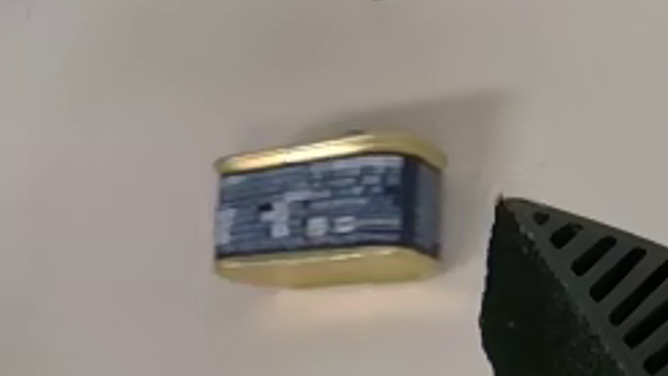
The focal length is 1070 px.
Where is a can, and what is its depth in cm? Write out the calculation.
Location: (328, 215)
Edge pixels: (215, 210), (442, 210)
Apparent size = 442 - 215 = 227 px
Real size ≈ 9.7 cm
Distance = focal length × real size / apparent size = 1070 × 9.7 / 227 = 45.7 cm
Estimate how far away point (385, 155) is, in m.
0.427
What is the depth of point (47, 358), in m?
0.581
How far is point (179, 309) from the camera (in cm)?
53.5
